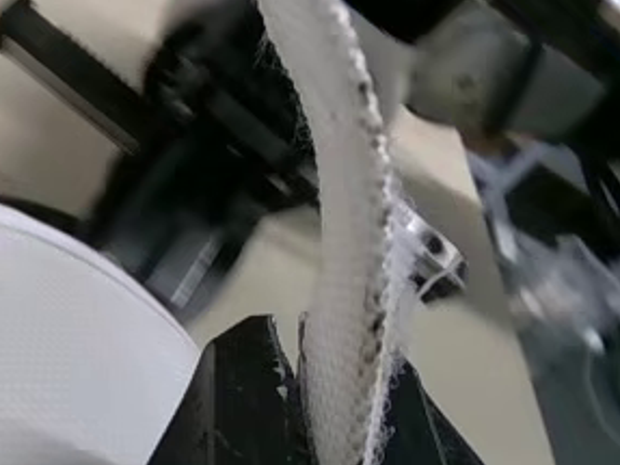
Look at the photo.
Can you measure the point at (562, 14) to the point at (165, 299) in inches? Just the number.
4

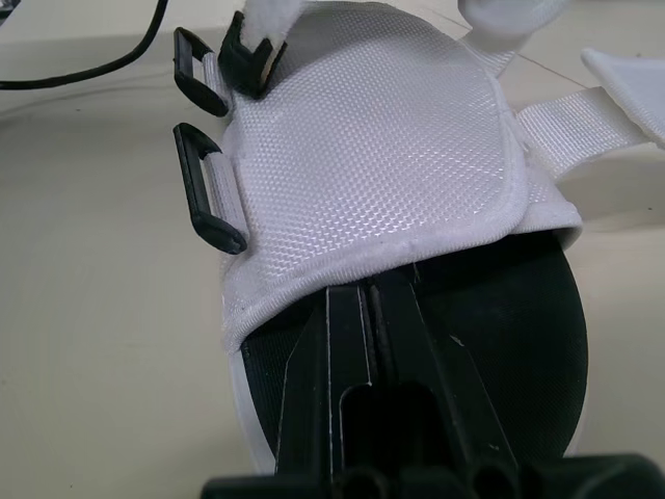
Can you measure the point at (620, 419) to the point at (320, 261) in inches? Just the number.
3

